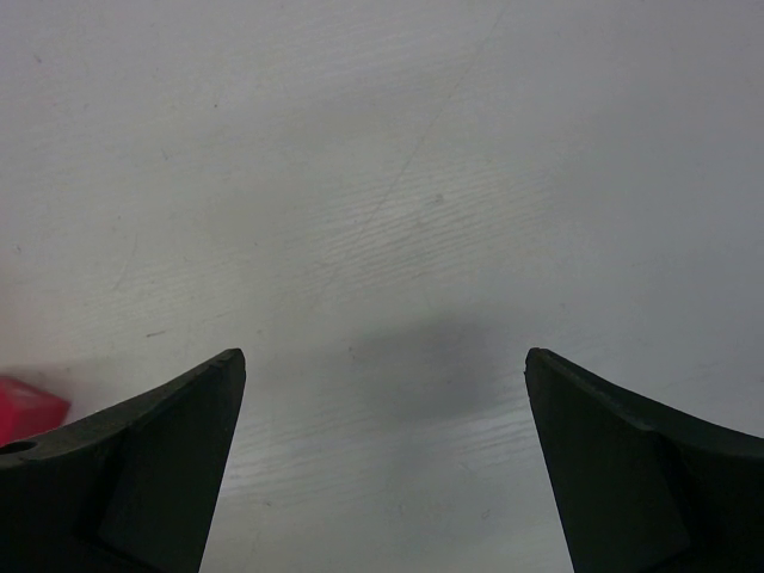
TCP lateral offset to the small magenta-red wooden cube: Left 0.161 m
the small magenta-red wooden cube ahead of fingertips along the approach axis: 0.011 m
